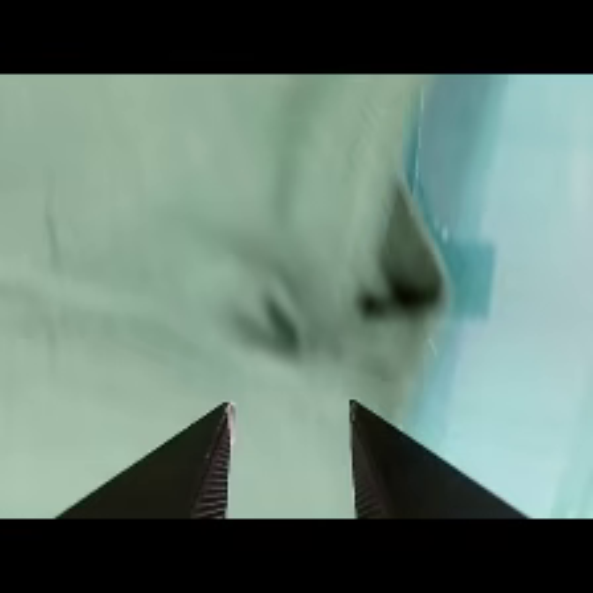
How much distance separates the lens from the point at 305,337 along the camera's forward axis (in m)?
0.249

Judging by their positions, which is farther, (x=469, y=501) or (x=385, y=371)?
(x=385, y=371)

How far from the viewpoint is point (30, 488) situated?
291mm

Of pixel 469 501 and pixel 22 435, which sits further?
pixel 22 435

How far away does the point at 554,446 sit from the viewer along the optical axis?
254mm

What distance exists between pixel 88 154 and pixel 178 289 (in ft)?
0.203

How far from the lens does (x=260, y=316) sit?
0.248 meters

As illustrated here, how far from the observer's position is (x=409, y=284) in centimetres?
23.7

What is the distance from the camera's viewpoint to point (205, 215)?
23.6 centimetres

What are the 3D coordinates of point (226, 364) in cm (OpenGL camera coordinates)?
(-1.3, -1.5, -25.7)

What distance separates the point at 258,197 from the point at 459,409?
12.0 cm

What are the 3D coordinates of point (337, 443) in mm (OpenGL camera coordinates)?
(35, -50, -265)

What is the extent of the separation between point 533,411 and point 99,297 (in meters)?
0.185

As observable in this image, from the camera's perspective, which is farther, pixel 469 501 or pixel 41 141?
pixel 41 141

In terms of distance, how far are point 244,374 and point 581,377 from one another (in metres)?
0.135

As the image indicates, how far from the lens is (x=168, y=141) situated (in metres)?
0.228

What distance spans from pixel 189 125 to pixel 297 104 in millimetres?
41

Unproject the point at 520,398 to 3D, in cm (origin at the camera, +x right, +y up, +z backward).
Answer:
(10.7, -2.8, -24.8)

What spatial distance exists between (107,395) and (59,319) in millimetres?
39

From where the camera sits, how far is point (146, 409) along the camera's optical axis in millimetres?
268

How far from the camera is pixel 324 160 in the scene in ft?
0.735
